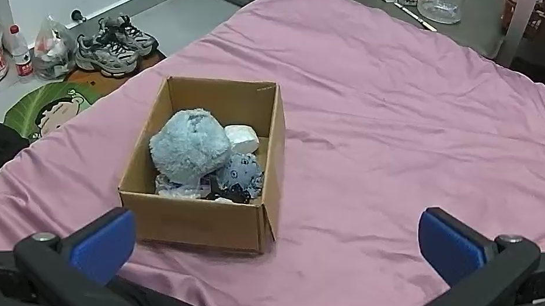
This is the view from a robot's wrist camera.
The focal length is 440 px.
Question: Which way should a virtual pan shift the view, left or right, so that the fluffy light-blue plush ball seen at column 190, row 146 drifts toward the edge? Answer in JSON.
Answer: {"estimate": "right"}

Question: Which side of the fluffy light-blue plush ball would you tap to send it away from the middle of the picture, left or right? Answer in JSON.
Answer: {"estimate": "right"}

